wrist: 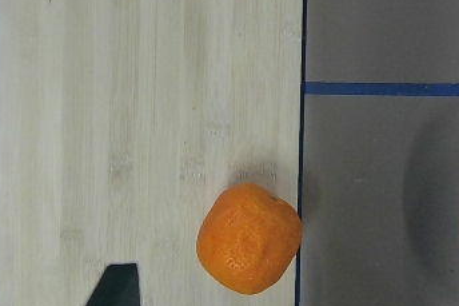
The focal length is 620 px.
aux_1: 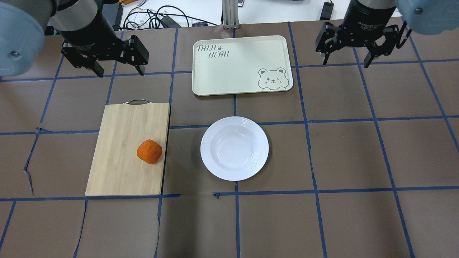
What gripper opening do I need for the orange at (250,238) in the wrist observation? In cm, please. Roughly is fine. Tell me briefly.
7 cm, roughly.
